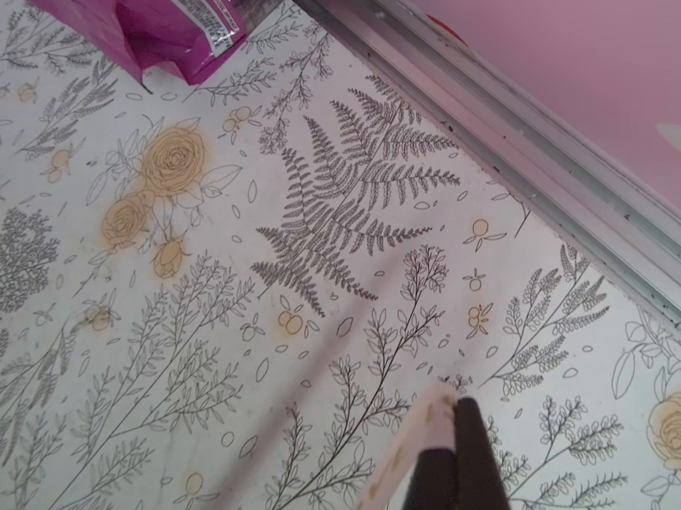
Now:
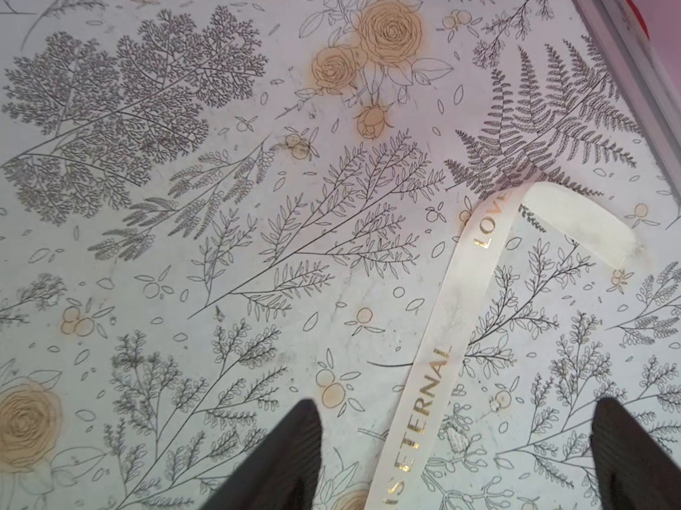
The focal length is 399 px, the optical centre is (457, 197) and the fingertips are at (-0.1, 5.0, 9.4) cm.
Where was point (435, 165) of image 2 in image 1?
[241, 276]
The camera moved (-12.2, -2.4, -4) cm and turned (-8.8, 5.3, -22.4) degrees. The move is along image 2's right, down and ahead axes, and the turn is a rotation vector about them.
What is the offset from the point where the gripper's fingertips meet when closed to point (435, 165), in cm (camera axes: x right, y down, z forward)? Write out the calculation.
In image 1: (241, 276)
Lens distortion: small
Without the rotation = (241, 276) rotated by (8.8, -5.3, 22.4) degrees = (189, 118)
Parallax in x = 189 − 435 = -246 px
Pixels from centre = 189 − 457 = -268 px
Depth = (focal length × move right − pixels from centre × move ahead) / parallax = (399 × (-12.2) − (-268) × (-4)) / (-246) = (-4867.8 − 1072) / (-246) = -5939.8 / (-246) = 24.1 cm
Right of the camera = (x − centre x) × depth / focal length = (435 − 457) × 24.1 / 399 = -1.3 cm
Down from the camera = (y − centre y) × depth / focal length = (165 − 197) × 24.1 / 399 = -1.9 cm
Offset = (right, down, depth) − fingertips = (-1.3, -1.9, 24.1) − (-0.1, 5.0, 9.4) = (-1.2, -6.9, 14.7) cm
If I closed now, would that point be between the fingertips? no
